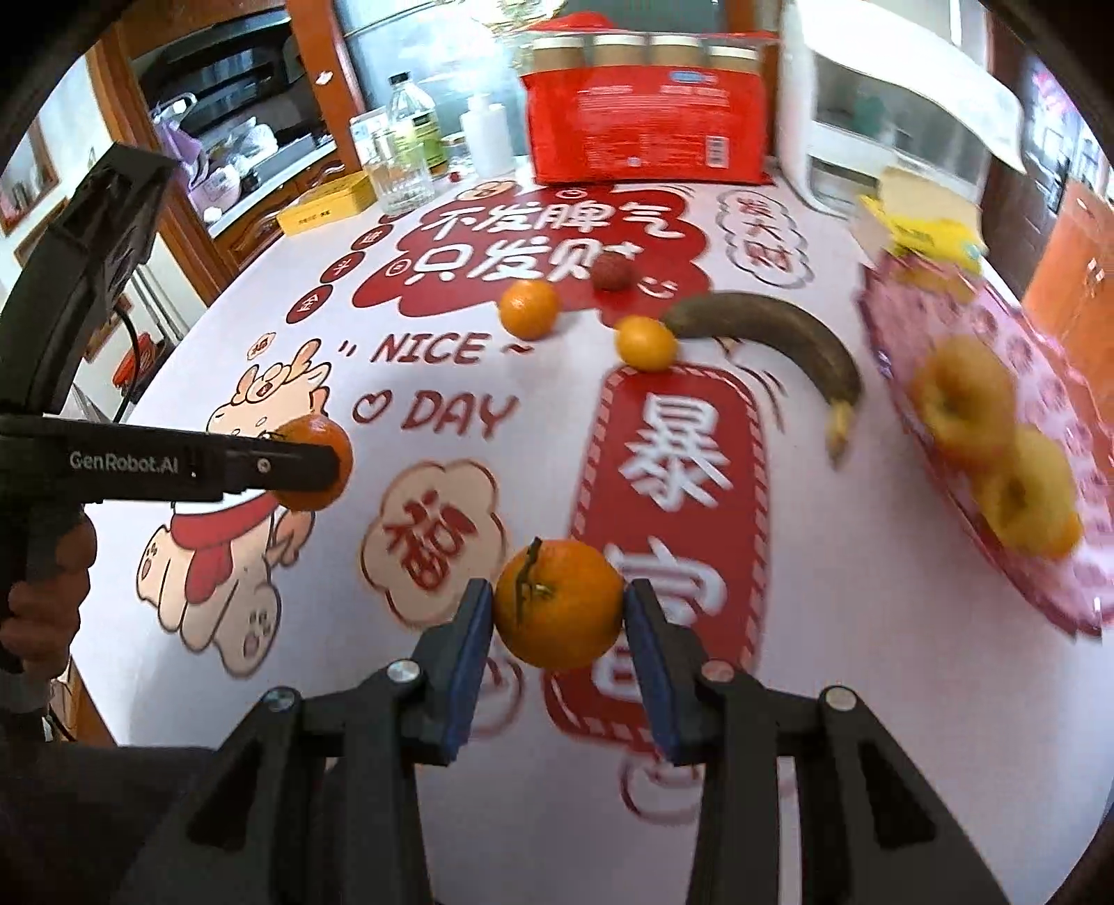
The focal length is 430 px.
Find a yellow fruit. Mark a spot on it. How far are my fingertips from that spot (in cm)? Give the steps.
Where the fingertips would meet: pixel (561, 596), depth ≈ 12.9 cm
Yellow fruit: pixel (644, 340), depth ≈ 22.6 cm
Ahead = object depth - fingertip depth = 22.6 - 12.9 = 9.7 cm
Right of the fingertips ≈ 4.7 cm
Down from the fingertips ≈ -11.4 cm
Distance = √(ahead² + right² + down²) = √(9.7² + 4.7² + (-11.4)²) = 15.7 cm
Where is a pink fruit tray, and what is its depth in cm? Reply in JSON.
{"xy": [906, 319], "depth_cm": 19.7}
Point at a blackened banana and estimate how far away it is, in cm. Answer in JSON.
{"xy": [779, 325], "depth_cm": 22.4}
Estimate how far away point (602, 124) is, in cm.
34.5
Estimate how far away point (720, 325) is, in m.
0.240
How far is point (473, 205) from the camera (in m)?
0.427
